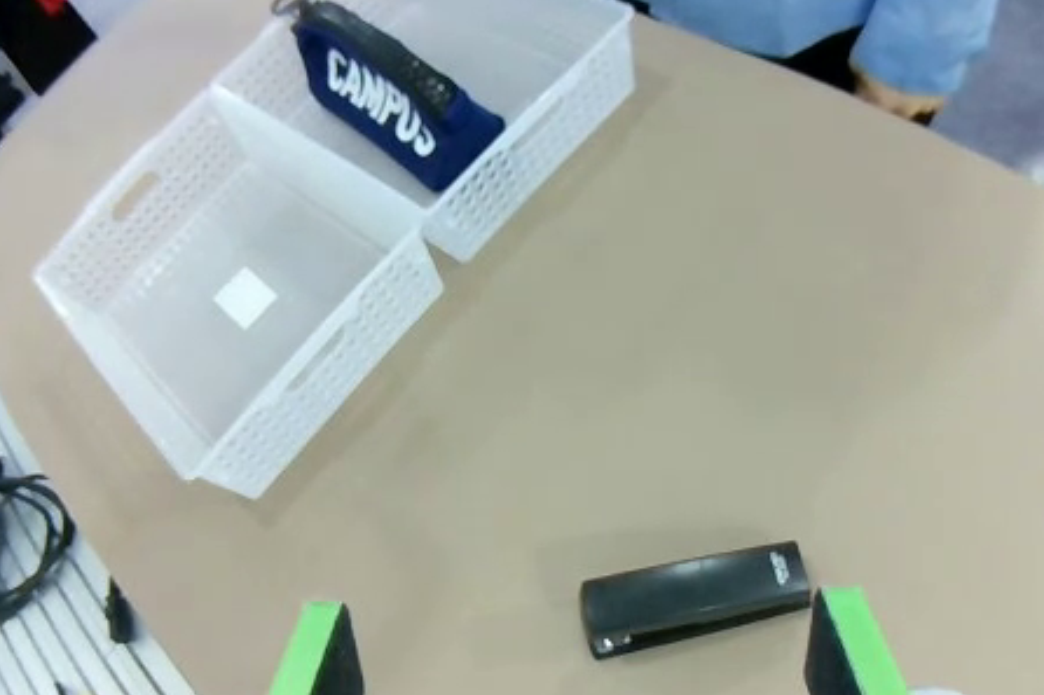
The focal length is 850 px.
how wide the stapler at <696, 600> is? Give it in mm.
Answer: 38
